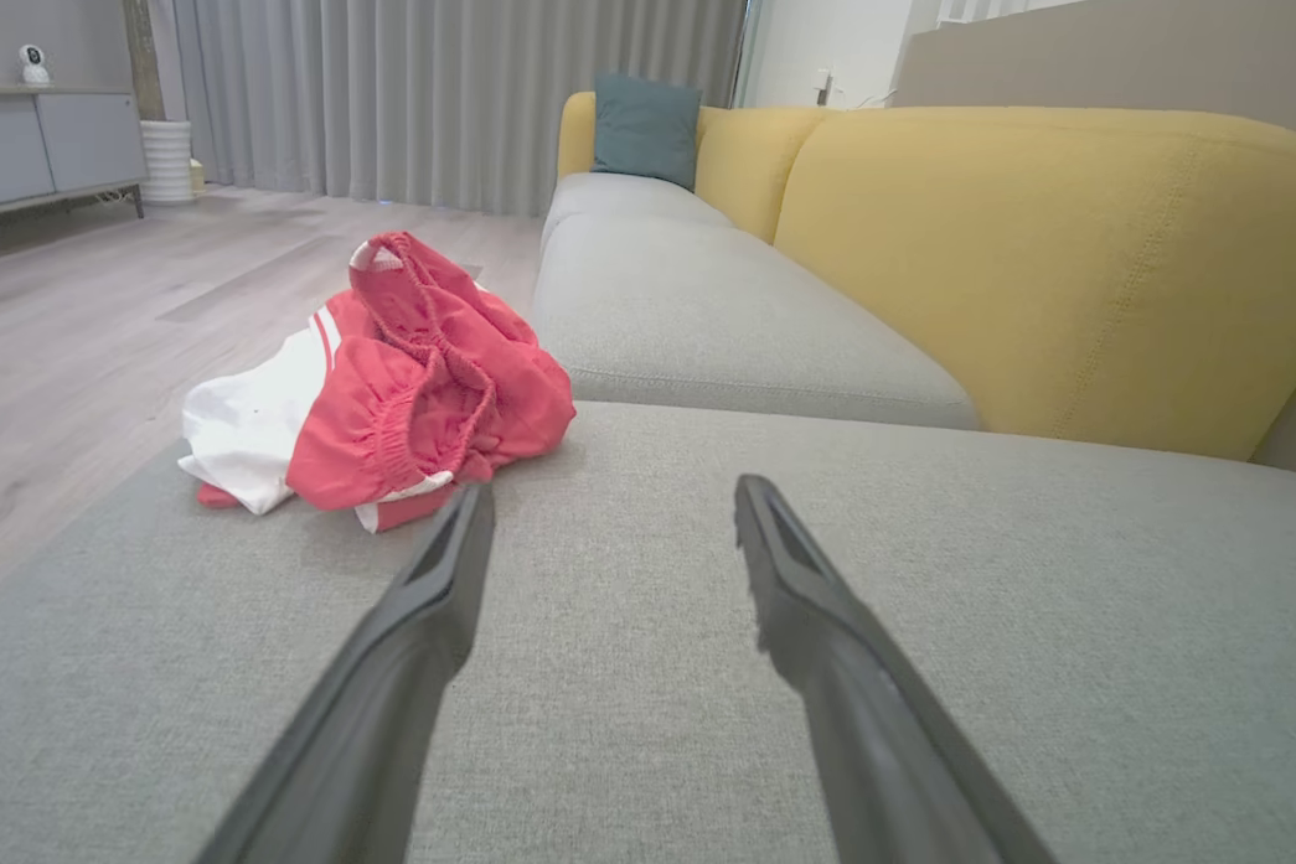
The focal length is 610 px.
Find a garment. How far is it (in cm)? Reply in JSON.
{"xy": [409, 394], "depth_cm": 30.7}
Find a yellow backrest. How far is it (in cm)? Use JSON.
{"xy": [1110, 254], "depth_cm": 62.0}
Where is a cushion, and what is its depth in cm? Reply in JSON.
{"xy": [646, 112], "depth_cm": 255.6}
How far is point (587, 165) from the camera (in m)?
2.674
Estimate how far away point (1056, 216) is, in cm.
68.8
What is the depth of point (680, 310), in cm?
78.4
